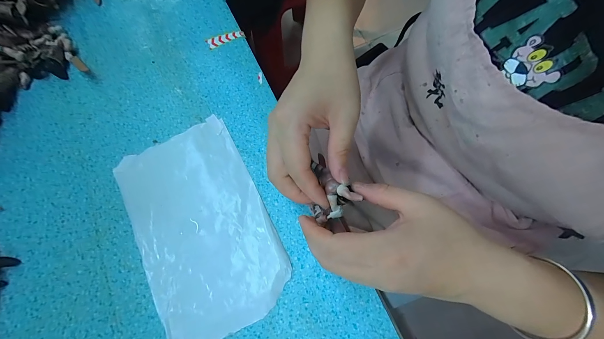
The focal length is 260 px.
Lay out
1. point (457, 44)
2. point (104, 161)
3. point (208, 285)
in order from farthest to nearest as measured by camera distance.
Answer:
1. point (104, 161)
2. point (208, 285)
3. point (457, 44)

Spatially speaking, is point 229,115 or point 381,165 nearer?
point 229,115

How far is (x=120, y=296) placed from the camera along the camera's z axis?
22.4cm

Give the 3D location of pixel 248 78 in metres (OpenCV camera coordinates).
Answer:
(-0.062, -0.107, 0.302)

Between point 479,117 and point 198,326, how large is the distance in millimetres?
289

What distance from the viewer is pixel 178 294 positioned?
225mm

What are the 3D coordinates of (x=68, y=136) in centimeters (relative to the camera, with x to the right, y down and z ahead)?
(-24.7, -3.5, 27.1)

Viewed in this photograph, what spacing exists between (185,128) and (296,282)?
197mm

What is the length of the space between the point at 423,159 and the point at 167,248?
29.8cm

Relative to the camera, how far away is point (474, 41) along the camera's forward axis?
18.9 centimetres

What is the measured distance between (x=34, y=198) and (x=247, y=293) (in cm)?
22.8

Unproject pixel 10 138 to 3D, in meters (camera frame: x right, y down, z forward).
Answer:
(-0.303, -0.032, 0.268)

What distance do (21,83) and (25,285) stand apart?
21.5 cm

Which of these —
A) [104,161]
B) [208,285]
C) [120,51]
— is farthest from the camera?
[120,51]

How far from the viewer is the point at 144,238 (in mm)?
240

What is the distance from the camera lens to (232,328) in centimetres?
21.7

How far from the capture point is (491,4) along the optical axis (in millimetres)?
180

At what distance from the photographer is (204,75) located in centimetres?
29.9

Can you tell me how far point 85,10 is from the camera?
324 millimetres

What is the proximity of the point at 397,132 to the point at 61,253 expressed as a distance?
377 mm

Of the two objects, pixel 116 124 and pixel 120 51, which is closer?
pixel 116 124

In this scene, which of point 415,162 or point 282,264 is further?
point 415,162

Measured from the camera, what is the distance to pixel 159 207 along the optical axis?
0.249 meters
